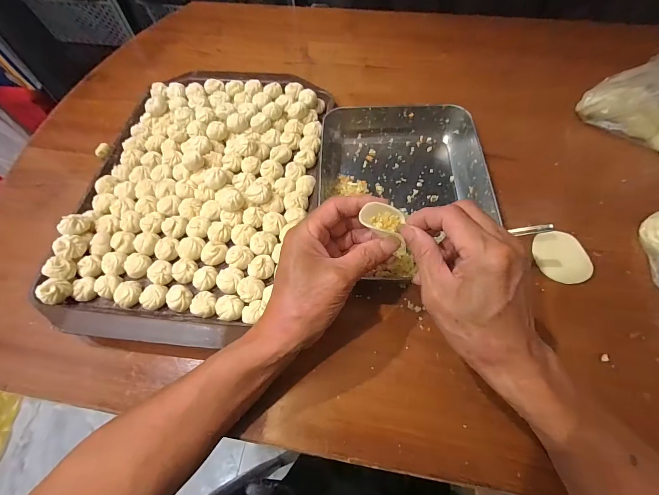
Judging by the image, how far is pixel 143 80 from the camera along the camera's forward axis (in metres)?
0.592

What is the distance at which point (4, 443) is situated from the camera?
3.488ft

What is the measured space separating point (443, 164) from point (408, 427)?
0.326m

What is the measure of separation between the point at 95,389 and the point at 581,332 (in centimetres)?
50.5

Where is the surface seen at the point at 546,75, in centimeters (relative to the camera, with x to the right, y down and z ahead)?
(34.6, -27.4, 53.1)

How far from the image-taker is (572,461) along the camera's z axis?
0.247 m

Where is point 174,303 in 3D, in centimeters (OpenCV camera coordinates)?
(-16.6, 6.0, 35.6)

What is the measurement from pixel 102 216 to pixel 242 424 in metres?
0.300

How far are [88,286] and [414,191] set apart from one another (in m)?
0.401

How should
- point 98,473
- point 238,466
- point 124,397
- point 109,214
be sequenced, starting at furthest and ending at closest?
point 238,466, point 109,214, point 124,397, point 98,473

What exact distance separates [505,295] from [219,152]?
395mm

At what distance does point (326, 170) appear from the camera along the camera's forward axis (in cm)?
42.7

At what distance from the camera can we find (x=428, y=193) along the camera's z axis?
434 mm

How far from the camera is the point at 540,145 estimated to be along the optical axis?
53.2cm

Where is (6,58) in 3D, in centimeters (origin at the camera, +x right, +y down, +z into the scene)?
(-100.9, -59.1, 104.4)

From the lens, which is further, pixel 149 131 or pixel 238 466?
pixel 238 466

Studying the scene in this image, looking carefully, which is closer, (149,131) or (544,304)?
(544,304)

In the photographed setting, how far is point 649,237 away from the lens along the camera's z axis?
1.263 ft

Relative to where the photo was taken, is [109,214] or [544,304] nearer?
[544,304]

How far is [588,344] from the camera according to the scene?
0.344 meters

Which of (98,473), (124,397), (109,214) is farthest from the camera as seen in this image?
(109,214)

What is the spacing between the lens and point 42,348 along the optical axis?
358 mm

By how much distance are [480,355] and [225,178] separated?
1.130ft
